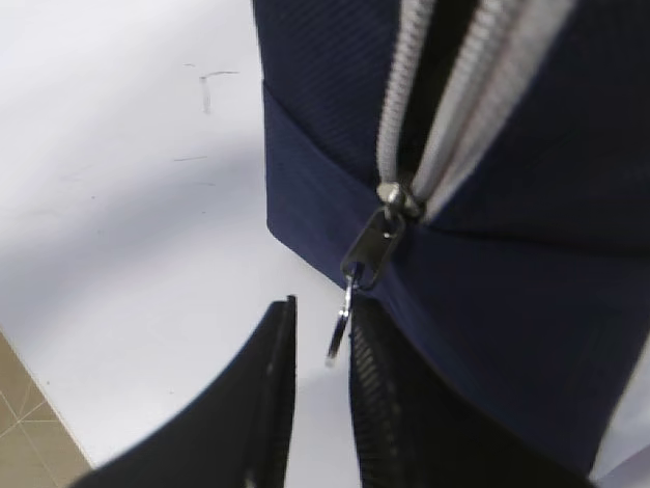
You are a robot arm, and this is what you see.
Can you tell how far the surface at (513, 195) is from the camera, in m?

0.083 m.

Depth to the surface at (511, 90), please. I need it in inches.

2.6 in.

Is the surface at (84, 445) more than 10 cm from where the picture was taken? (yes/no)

Yes.

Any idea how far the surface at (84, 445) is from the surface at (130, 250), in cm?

8.0 cm.

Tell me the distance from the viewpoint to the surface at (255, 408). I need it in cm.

7.6 cm.

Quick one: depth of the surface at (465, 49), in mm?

66 mm.

